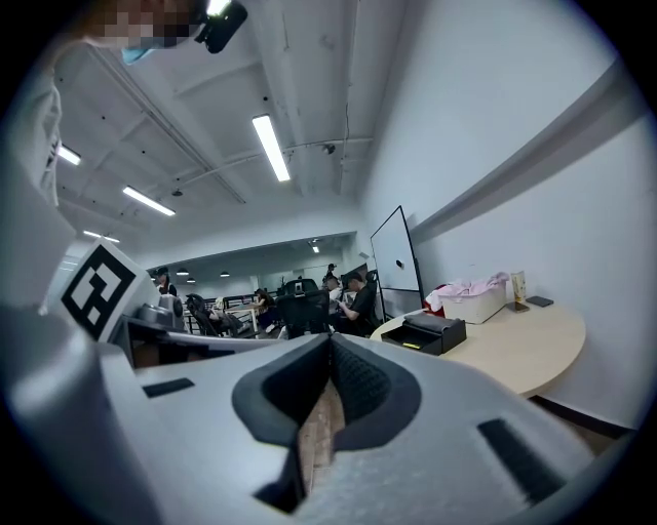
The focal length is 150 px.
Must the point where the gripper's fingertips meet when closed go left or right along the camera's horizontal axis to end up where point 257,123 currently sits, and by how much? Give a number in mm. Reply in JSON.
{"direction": "left", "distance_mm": 822}

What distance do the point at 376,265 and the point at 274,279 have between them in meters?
3.442

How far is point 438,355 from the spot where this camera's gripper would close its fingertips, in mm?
572

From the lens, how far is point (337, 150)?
2333 mm

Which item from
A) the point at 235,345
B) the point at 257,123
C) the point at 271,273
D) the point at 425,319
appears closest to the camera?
the point at 235,345

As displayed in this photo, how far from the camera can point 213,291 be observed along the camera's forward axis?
15.127 ft

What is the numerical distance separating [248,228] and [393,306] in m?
3.639

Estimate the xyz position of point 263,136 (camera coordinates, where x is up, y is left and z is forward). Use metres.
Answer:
(1.504, 0.822, 1.530)

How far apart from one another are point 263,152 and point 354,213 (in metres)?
2.316

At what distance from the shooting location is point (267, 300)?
3629mm

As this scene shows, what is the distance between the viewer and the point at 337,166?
2.801 meters

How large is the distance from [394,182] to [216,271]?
5.855m

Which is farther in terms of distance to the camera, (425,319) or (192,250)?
(192,250)

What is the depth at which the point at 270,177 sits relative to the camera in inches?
118.87

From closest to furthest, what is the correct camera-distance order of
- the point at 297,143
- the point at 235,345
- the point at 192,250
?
1. the point at 235,345
2. the point at 297,143
3. the point at 192,250

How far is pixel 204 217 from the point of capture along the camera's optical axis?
3.506 m

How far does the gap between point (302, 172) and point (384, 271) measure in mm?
2350

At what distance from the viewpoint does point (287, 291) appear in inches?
56.52

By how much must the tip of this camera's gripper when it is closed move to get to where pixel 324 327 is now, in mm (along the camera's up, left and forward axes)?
(-639, 42, 1353)

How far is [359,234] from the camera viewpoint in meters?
3.458

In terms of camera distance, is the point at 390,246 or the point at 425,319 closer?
the point at 425,319

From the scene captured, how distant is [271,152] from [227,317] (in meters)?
3.141

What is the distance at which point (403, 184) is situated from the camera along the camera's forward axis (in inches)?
59.75

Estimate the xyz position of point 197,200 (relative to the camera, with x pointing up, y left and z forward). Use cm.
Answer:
(148.9, 339.5, 311.4)

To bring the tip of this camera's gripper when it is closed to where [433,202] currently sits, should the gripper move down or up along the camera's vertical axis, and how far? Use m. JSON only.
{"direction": "up", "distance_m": 0.527}

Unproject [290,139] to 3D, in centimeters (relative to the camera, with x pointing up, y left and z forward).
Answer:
(186.8, 62.7, 204.3)
